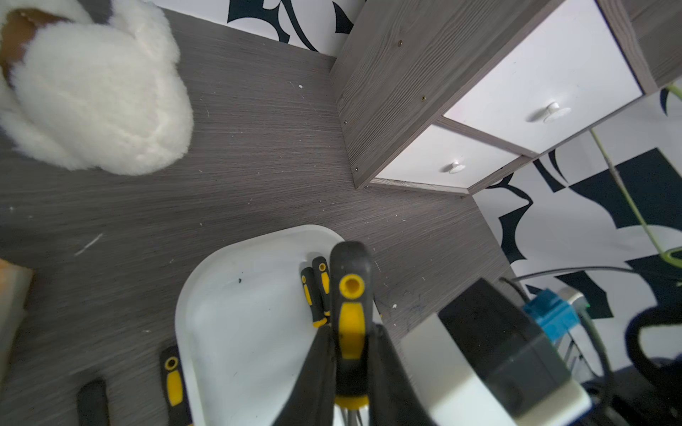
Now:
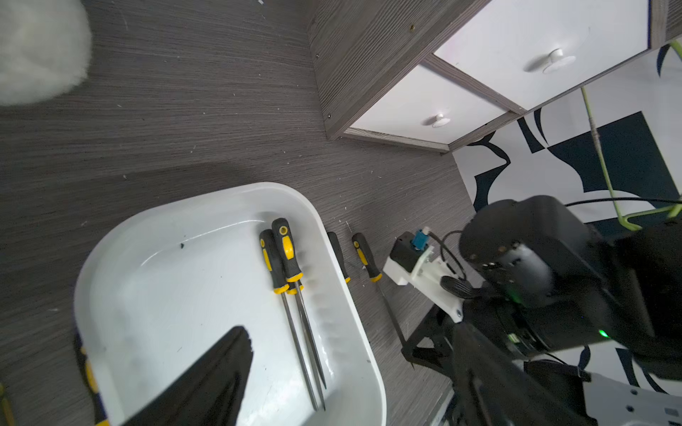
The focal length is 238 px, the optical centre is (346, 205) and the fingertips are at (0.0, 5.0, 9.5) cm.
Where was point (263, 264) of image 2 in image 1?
[305, 299]
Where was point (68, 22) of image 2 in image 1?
[184, 119]
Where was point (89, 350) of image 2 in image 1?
[183, 361]
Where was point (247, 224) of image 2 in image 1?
[291, 263]
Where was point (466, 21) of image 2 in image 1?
[469, 89]
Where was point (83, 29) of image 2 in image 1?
[191, 121]
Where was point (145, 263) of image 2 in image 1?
[212, 294]
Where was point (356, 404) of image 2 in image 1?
out of view
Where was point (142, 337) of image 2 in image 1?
[208, 360]
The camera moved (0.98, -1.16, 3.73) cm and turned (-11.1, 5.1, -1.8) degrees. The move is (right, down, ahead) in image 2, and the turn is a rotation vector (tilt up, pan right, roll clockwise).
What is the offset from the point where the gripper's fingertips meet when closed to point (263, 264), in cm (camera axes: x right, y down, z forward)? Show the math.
Match in image 1: (305, 299)
Lens distortion: small
Corrected for the turn = (305, 299) rotated by (11.1, -5.1, 1.8) degrees = (283, 249)
Disparity in x = 283 - 263 = 20 px
Pixels from centre = 283 - 346 = -63 px
Depth = (focal length * move right - pixels from centre * move ahead) / disparity = (238 * 0.98 - (-63) * 3.73) / 20 = (233.24 - (-234.99)) / 20 = 468.23 / 20 = 23.4 cm
Right of the camera ≈ -8.2 cm
Down from the camera ≈ 5.5 cm
From the fingertips = (right, down, depth) - fingertips = (-8.2, 5.5, 23.4) - (0.0, 5.0, 9.5) = (-8.2, 0.5, 13.9) cm
Between the fingers? no
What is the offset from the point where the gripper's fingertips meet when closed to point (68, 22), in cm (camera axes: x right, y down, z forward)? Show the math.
Match in image 1: (184, 119)
Lens distortion: small
Corrected for the turn = (184, 119) rotated by (11.1, -5.1, 1.8) degrees = (135, 47)
Disparity in x = 135 - 68 = 67 px
Pixels from centre = 135 - 346 = -211 px
Depth = (focal length * move right - pixels from centre * move ahead) / disparity = (238 * 0.98 - (-211) * 3.73) / 67 = (233.24 - (-787.03)) / 67 = 1020.27 / 67 = 15.2 cm
Right of the camera ≈ -17.9 cm
Down from the camera ≈ -10.9 cm
From the fingertips = (right, down, depth) - fingertips = (-17.9, -10.9, 15.2) - (0.0, 5.0, 9.5) = (-17.9, -15.9, 5.7) cm
Between the fingers? no
